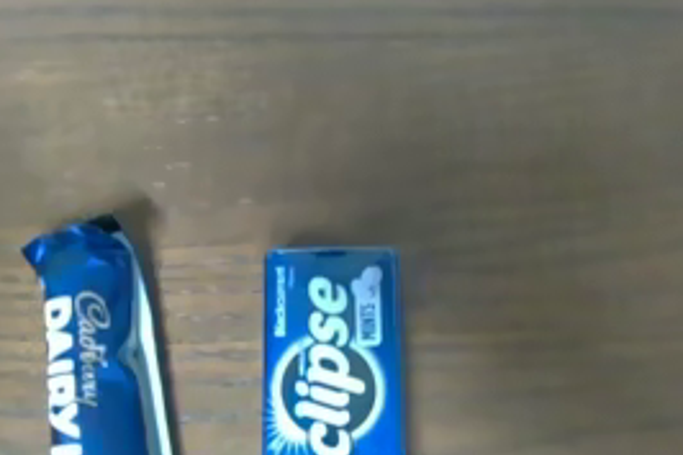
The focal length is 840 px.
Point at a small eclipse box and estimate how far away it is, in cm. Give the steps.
Pixel: (337, 389)
Edge pixels: (263, 386), (404, 386)
Span in the image = 404 - 263 = 141 px
Real span: about 3.9 cm
Distance = focal length * real span / span in the image = 840 * 3.9 / 141 = 23.2 cm
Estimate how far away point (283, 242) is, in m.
0.269
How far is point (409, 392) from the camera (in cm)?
25.1
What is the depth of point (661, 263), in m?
0.255
